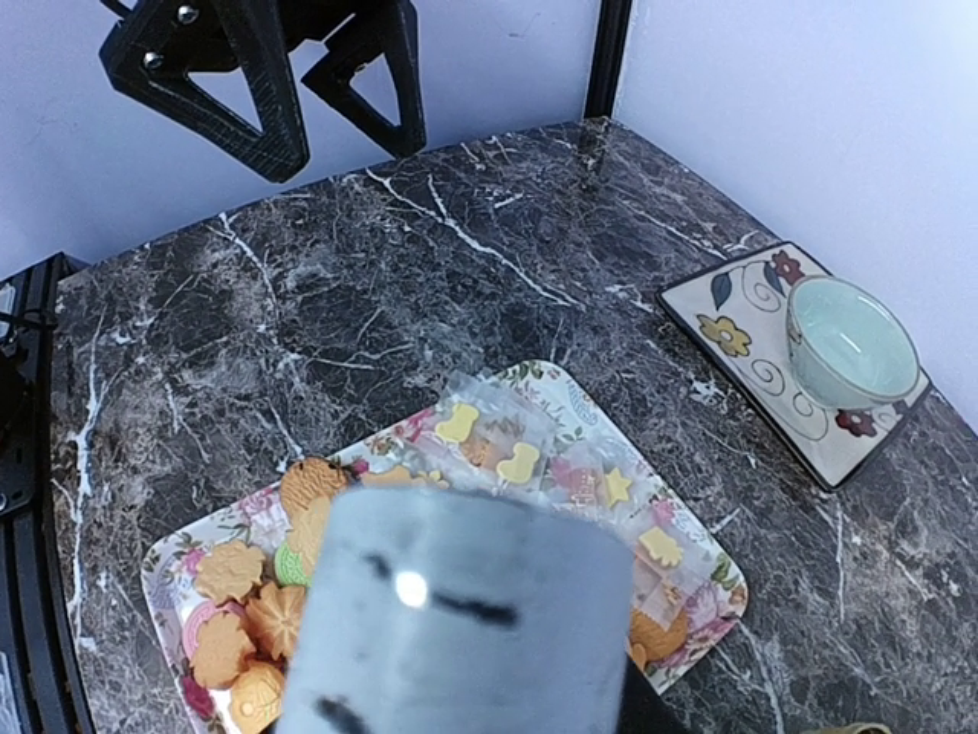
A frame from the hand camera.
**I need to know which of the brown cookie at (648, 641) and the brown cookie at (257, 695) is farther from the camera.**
brown cookie at (648, 641)

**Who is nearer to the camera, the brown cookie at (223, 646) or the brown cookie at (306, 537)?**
brown cookie at (223, 646)

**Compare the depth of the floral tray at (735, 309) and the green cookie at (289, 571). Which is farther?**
floral tray

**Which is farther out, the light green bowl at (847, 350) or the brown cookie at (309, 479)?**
light green bowl

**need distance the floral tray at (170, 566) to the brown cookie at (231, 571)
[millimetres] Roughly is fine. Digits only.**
49

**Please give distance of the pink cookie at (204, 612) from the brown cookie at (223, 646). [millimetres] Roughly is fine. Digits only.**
35

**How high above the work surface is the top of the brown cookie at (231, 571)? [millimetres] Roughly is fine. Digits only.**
25

